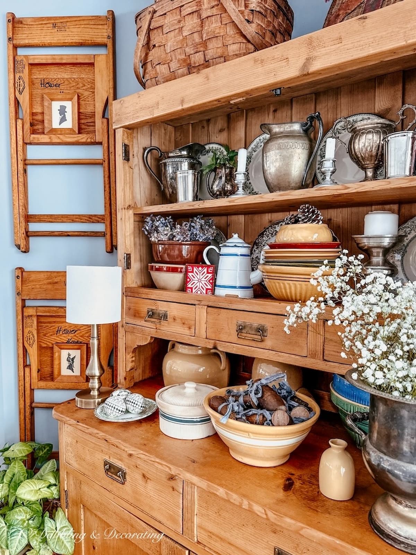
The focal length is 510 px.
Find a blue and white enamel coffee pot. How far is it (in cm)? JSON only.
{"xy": [234, 269], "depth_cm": 158.1}
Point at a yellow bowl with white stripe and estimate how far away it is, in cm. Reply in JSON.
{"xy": [260, 437], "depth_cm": 125.9}
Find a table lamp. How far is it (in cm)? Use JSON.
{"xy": [93, 312], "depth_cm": 163.1}
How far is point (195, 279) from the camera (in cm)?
165.8
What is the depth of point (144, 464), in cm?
140.6
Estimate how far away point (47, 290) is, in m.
2.162
